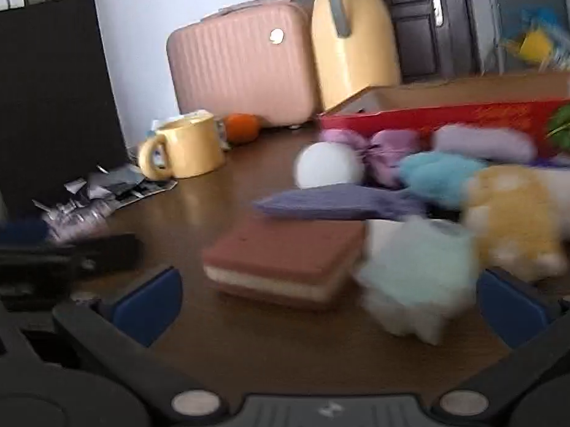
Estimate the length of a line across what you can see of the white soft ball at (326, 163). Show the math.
Physical size ≈ 6.3 cm
Opposite edges: (294, 166), (360, 161)
Size in pixels = √((360 − 294)² + (166 − 161)²) = 66 px
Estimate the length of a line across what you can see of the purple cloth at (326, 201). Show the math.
Physical size ≈ 13.4 cm
Opposite edges: (256, 201), (421, 201)
Size in pixels = 421 − 256 = 165 px
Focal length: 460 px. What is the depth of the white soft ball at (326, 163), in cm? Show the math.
Depth = focal length × physical size / size in pixels = 460 × 6.3 / 66 = 43.9 cm
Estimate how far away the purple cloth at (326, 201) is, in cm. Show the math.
Depth = focal length × physical size / size in pixels = 460 × 13.4 / 165 = 37.4 cm
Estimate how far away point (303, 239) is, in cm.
31.5
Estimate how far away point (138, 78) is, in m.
3.554
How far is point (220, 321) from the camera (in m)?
0.283
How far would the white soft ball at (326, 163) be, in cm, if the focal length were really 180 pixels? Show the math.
Depth = focal length × physical size / size in pixels = 180 × 6.3 / 66 = 17.2 cm
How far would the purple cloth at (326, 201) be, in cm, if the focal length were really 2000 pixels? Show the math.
Depth = focal length × physical size / size in pixels = 2000 × 13.4 / 165 = 162.4 cm
